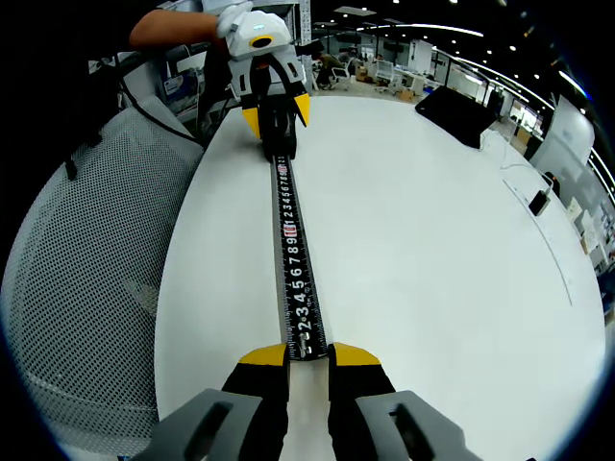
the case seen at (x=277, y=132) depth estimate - 23.0 cm.
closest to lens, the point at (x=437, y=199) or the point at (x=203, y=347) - The point at (x=203, y=347).
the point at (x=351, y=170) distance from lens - 24.2 cm.
